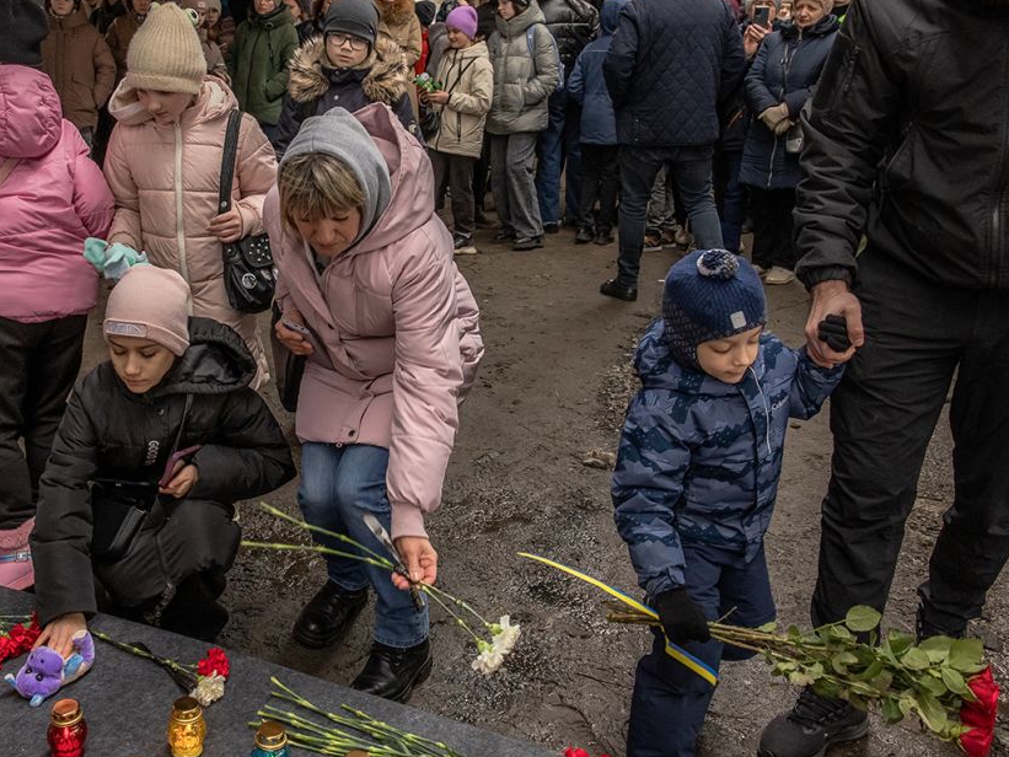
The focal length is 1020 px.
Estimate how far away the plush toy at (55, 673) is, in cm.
229.7
